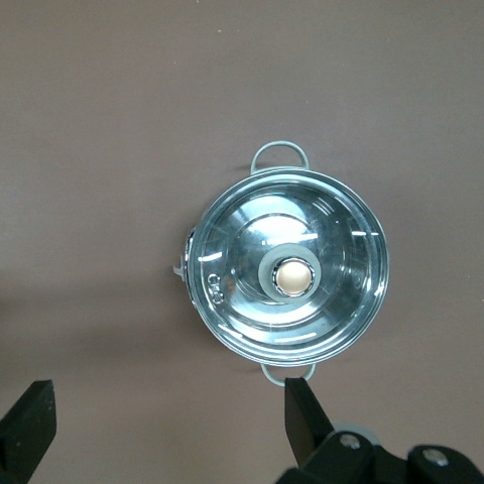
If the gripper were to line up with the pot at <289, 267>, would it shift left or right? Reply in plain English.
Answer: Measured against the claw, the pot at <289, 267> lies right.
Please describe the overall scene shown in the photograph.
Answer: A shiny, round pot with a lid and looped handles rests on a plain brownish surface, viewed from above. The dark fingers of a gripper are visible along the lower edge of the image.
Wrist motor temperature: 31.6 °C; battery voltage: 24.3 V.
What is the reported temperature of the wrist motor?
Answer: The reported wrist motor temperature is 31.6 °C.
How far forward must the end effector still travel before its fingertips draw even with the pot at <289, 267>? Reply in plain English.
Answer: Along the gripper's pointing direction, the pot at <289, 267> lies ahead of the fingertips by 25.4 centimetres.
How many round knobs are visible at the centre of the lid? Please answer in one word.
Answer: One
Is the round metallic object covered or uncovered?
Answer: Covered with a lid.
